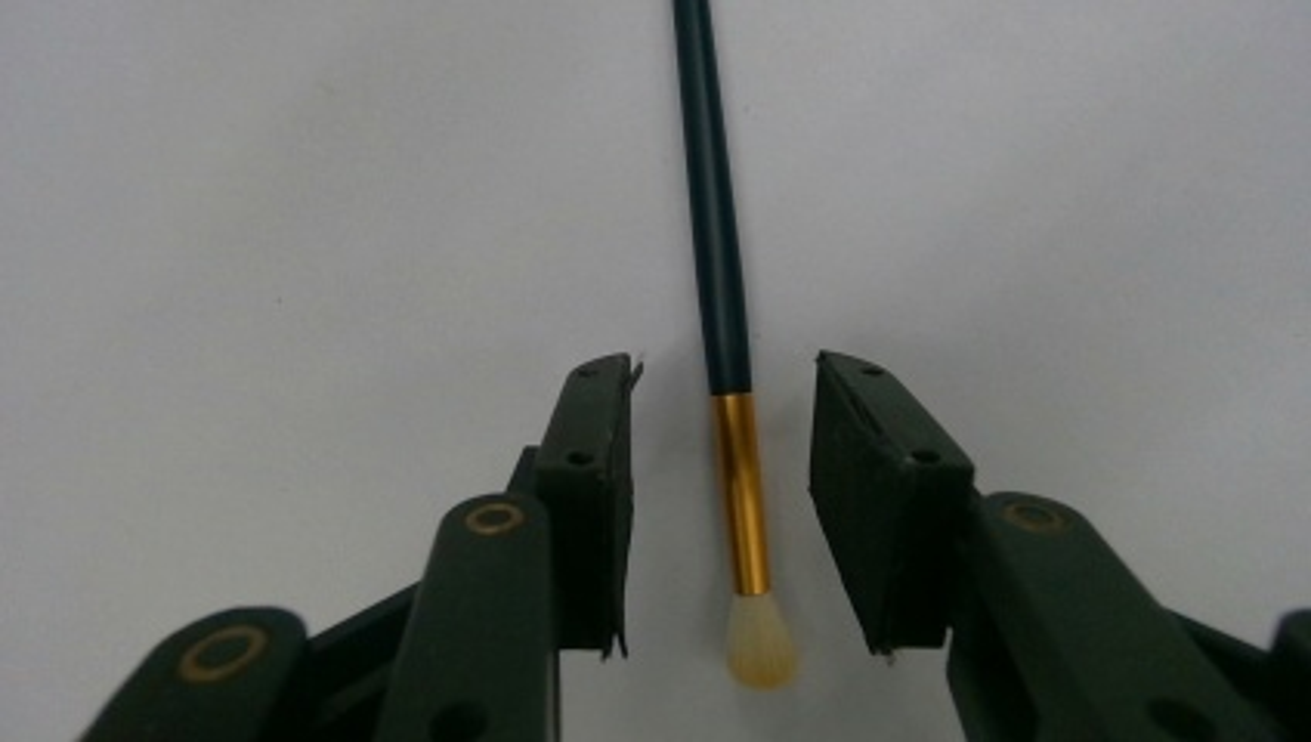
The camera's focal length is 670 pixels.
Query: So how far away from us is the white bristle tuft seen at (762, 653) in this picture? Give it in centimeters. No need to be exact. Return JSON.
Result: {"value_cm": 12}
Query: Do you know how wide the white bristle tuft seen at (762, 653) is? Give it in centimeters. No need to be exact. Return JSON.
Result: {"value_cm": 1}
